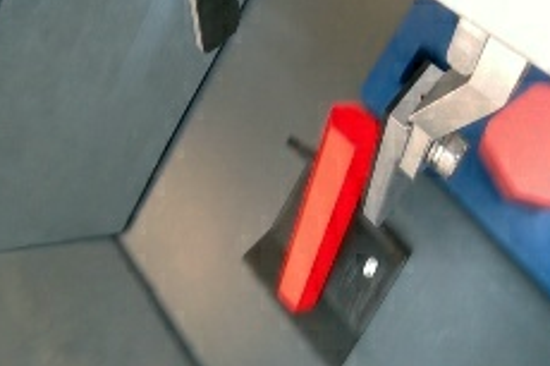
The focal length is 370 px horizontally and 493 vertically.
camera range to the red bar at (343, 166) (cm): 26
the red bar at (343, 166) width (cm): 4
